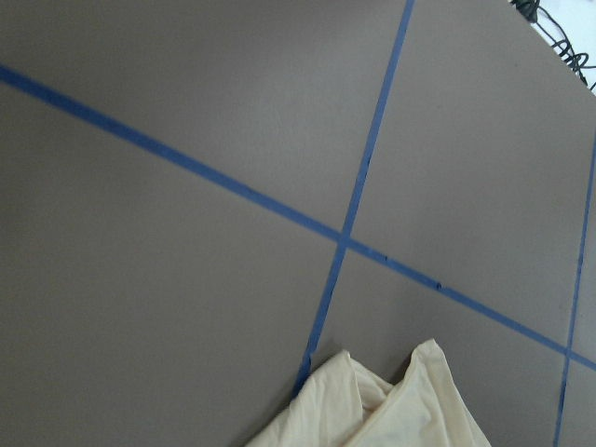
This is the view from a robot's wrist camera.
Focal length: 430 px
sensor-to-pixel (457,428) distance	43 cm
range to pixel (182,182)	30 cm
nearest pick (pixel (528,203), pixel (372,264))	pixel (372,264)
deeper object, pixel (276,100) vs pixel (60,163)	pixel (276,100)
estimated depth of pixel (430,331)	42 cm
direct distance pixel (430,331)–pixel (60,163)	35 cm
